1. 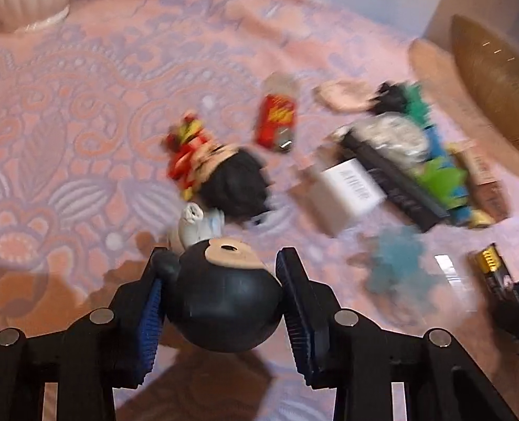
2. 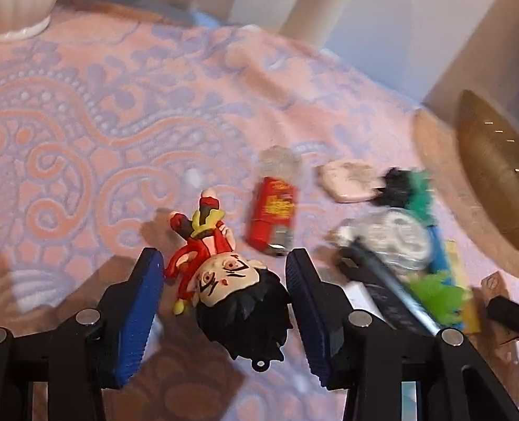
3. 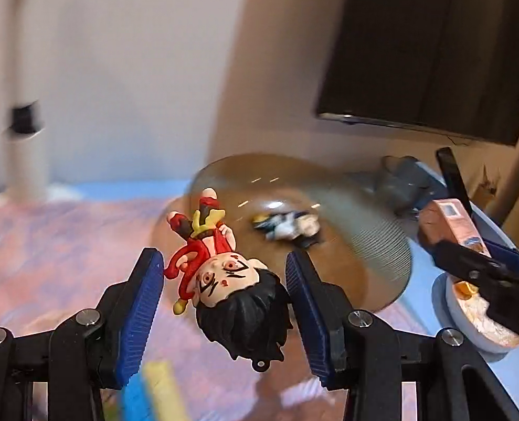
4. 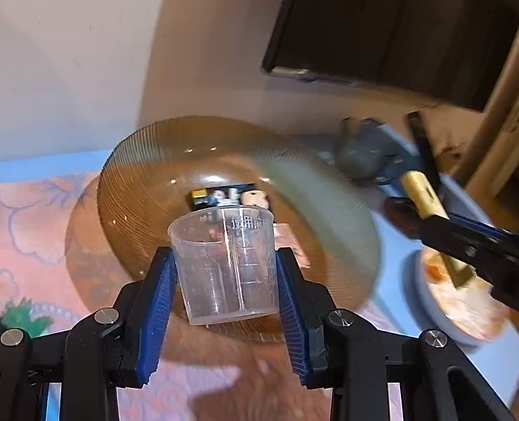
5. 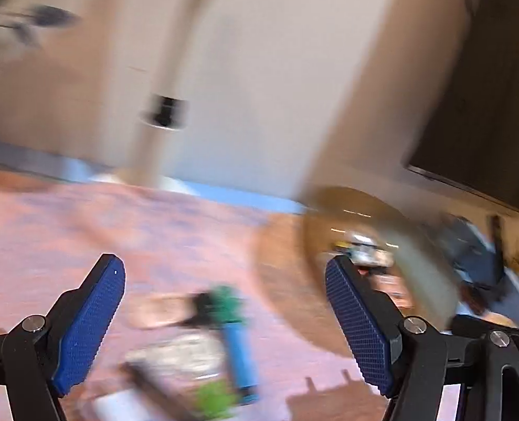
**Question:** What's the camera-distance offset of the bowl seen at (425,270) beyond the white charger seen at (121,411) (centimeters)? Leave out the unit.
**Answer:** 28.4

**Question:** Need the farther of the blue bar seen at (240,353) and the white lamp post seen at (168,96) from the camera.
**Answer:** white lamp post

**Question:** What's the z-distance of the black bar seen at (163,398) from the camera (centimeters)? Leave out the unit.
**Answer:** 20.6

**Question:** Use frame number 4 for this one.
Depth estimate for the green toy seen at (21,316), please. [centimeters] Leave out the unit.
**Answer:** 19.1

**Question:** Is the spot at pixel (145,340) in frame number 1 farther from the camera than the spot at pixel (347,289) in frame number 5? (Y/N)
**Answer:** N.

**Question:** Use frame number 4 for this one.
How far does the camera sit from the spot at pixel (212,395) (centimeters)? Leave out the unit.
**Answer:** 21.3

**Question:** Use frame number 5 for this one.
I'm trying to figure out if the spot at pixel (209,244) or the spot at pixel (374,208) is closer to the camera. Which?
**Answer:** spot at pixel (209,244)

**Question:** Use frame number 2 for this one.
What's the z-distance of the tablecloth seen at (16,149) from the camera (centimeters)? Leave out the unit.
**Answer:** 12.9

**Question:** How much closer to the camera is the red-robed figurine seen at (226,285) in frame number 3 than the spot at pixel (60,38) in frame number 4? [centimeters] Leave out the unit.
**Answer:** 14.1

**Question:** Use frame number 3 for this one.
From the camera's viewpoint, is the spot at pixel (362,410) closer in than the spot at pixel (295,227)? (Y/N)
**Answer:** Y.

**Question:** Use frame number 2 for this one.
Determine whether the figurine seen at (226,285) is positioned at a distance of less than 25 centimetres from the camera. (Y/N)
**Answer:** Y.

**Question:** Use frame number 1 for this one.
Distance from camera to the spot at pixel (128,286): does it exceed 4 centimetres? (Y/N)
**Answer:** Y.

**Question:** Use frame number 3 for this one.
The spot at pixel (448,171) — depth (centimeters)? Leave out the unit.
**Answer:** 45.7

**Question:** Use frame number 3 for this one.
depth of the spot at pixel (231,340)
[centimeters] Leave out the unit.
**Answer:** 10.4

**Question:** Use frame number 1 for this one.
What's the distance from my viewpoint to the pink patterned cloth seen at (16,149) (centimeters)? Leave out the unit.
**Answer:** 14.3

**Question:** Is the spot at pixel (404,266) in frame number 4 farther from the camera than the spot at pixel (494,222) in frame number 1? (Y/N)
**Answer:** Y.

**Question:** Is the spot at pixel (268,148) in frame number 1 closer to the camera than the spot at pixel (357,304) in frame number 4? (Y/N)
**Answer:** Y.

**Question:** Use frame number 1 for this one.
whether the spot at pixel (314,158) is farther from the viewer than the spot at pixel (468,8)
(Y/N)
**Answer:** N.

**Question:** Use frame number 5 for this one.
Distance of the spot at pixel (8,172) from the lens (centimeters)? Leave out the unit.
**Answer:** 31.3

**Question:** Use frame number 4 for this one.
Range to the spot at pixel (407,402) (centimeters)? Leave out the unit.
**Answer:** 6.7

